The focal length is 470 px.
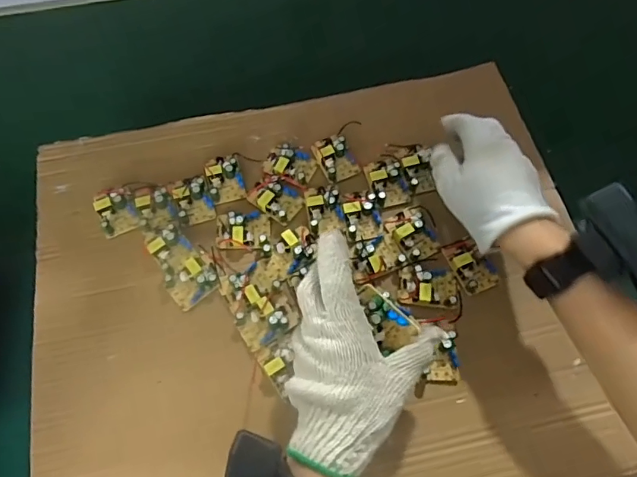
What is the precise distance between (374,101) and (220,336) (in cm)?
28.7

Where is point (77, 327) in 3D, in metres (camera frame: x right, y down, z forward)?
(-0.210, 0.078, 0.402)

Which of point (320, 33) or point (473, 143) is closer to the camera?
point (473, 143)

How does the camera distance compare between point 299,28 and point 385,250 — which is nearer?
point 385,250

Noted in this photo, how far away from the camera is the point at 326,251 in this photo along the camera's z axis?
0.332 m

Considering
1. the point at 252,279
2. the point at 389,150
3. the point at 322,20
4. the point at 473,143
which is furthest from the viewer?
the point at 322,20

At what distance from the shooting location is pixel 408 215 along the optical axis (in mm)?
466

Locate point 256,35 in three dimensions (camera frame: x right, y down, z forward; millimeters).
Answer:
(-116, -382, 886)

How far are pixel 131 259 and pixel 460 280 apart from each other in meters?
0.306

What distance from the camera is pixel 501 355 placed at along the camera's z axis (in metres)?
0.437

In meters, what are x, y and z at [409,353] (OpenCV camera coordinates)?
(0.063, 0.081, 0.337)

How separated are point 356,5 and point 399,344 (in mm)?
679

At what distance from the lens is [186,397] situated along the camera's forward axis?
0.402 metres

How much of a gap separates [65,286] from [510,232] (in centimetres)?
37.7

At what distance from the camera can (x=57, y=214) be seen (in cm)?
45.8

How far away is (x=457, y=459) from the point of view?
38.7 cm

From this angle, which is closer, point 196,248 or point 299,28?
point 196,248

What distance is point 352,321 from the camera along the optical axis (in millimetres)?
323

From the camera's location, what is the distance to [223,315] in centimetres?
42.2

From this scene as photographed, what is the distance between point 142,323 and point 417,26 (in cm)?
67.4

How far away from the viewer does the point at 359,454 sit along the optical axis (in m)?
0.310

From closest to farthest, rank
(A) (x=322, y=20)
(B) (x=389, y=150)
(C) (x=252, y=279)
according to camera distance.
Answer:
(C) (x=252, y=279) → (B) (x=389, y=150) → (A) (x=322, y=20)

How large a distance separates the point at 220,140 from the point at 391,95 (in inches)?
7.30
